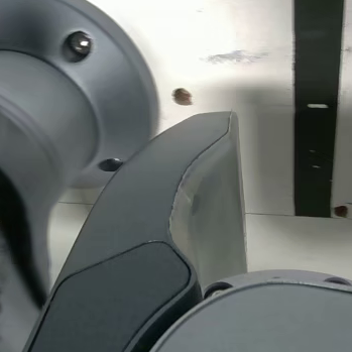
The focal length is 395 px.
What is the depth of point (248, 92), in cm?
17.9
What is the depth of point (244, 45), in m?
0.167
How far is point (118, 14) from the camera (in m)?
0.167
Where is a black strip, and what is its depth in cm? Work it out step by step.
Pixel: (319, 61)
Edge pixels: (294, 63), (340, 63)
Size in the image = 340 - 294 = 46 px
Physical size ~ 1.9 cm
Depth = focal length * physical size / size in the image = 395 * 1.9 / 46 = 16.3 cm
